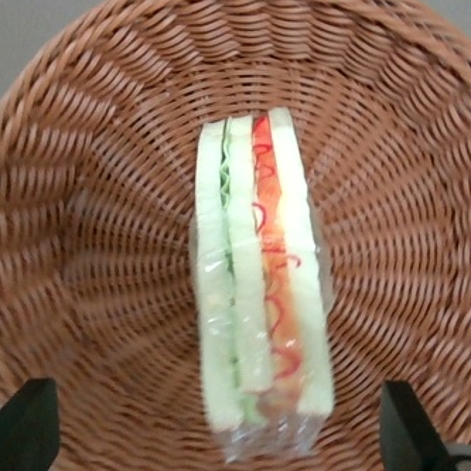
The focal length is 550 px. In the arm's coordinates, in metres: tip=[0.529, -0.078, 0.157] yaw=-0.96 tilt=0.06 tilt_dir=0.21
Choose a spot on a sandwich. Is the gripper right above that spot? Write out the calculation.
Sandwich: pixel (260, 276)
Going straight down, the gripper lands at: (228, 338)
Error right in the image ~ 0.013 m
Error up in the image ~ 0.019 m
Image right, in the arm's axes = (cos(yaw), sin(yaw)) = (cos(-0.96), sin(-0.96)) = (0.574, -0.819)
Image up, in the arm's axes = (-sin(yaw), cos(yaw)) = (0.819, 0.574)
Move = error right * image right + error up * image up = 0.013 * (0.574, -0.819) + 0.019 * (0.819, 0.574) = (0.023, 0.000) m
Target = tip + move = (0.529, -0.078) + (0.023, 0.000) = (0.552, -0.078) m
Distance to move = sqrt(0.023**2 + 0.000**2) = 0.023 m
Lined up (within 0.02 m)? 0.023 >= 0.02, so no
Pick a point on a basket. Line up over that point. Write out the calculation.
Basket: pixel (61, 222)
Going straight down, the gripper lands at: (228, 338)
Error right in the image ~ -0.094 m
Error up in the image ~ 0.033 m
Image right, in the arm's axes = (cos(yaw), sin(yaw)) = (cos(-0.96), sin(-0.96)) = (0.574, -0.819)
Image up, in the arm's axes = (-sin(yaw), cos(yaw)) = (0.819, 0.574)
Move = error right * image right + error up * image up = -0.094 * (0.574, -0.819) + 0.033 * (0.819, 0.574) = (-0.027, 0.096) m
Target = tip + move = (0.529, -0.078) + (-0.027, 0.096) = (0.502, 0.018) m
Distance to move = sqrt((-0.027)**2 + 0.096**2) = 0.100 m
Lined up already (within 0.02 m)? 0.100 >= 0.02, so no
